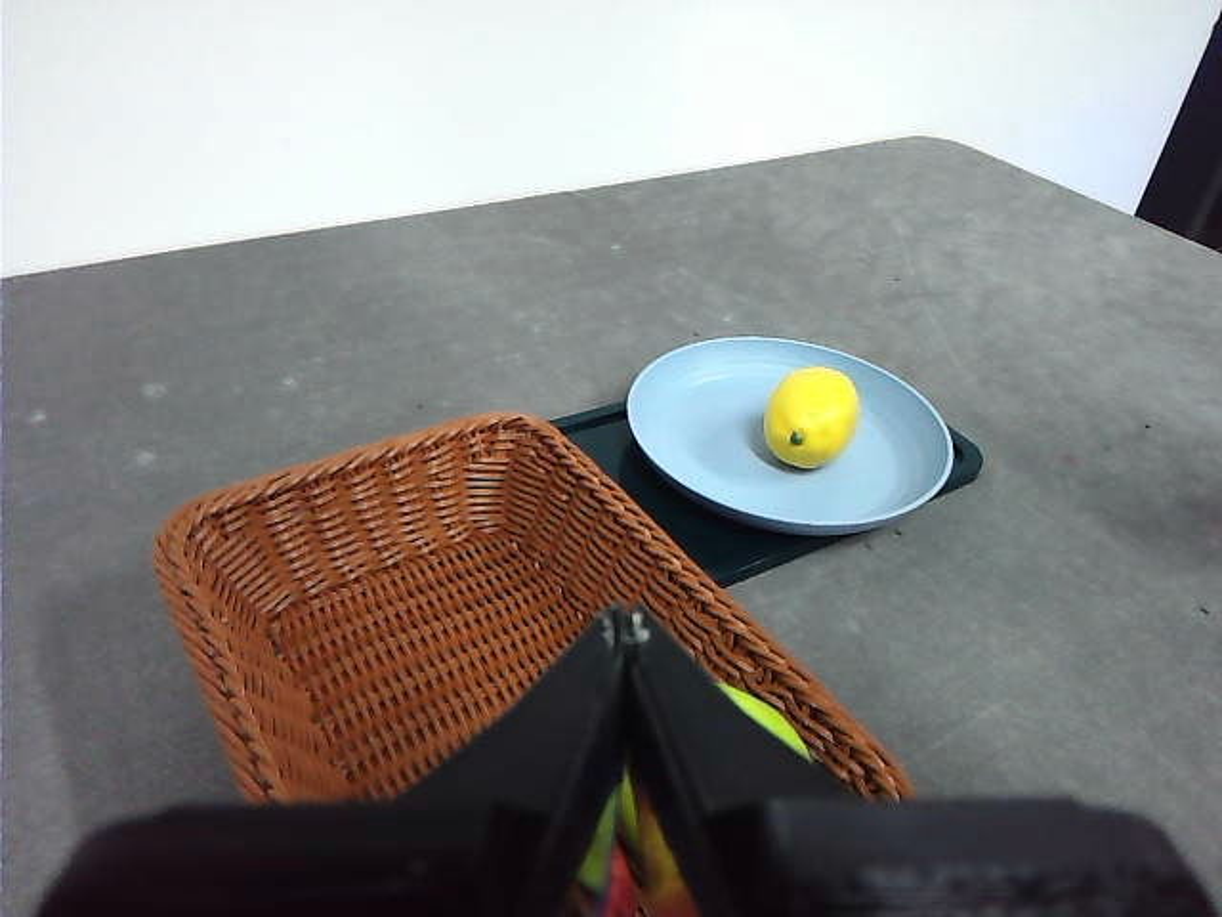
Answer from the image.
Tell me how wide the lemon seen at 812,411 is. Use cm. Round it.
About 6 centimetres.
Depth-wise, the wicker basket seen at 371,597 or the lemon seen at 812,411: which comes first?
Looks like the wicker basket.
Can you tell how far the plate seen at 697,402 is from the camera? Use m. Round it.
0.58 metres, roughly.
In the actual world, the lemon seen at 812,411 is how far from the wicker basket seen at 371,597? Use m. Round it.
Roughly 0.27 metres in a straight line.
